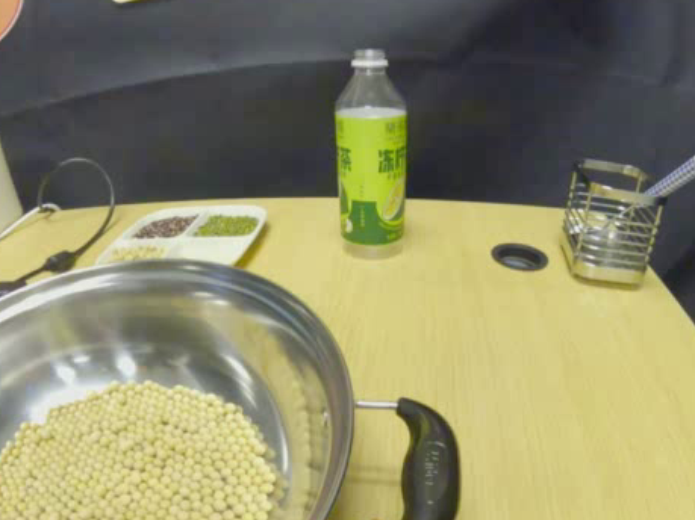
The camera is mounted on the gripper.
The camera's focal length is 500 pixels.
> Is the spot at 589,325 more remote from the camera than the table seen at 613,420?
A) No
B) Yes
B
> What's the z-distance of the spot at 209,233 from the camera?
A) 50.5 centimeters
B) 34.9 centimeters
A
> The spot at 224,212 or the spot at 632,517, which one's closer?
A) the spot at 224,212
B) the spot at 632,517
B
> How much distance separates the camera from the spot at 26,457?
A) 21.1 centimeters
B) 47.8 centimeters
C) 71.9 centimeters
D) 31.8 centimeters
A
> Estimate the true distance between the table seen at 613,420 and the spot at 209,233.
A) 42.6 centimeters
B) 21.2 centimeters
A
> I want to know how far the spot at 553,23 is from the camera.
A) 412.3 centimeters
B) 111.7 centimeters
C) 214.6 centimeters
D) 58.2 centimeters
D
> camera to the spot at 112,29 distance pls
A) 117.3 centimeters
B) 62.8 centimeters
B
